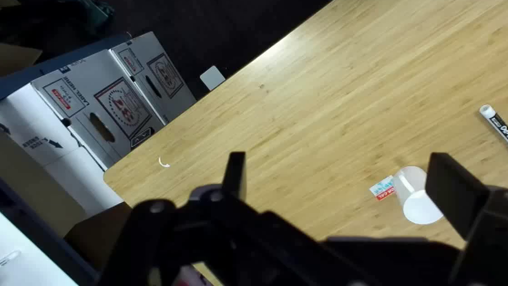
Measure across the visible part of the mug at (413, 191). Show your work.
Physical size ≈ 10.8 cm
Edges: (403, 167), (427, 224)
Size in pixels = √((427 − 403)² + (224 − 167)²) = 62 px
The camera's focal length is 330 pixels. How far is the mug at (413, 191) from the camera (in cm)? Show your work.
Distance = focal length × physical size ÷ size in pixels = 330 × 10.8 ÷ 62 = 57.5 cm
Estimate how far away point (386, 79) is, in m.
0.57
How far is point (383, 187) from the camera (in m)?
0.66
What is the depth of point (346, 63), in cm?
56.9
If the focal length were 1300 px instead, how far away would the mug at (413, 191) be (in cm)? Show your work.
Distance = focal length × physical size ÷ size in pixels = 1300 × 10.8 ÷ 62 = 226.5 cm
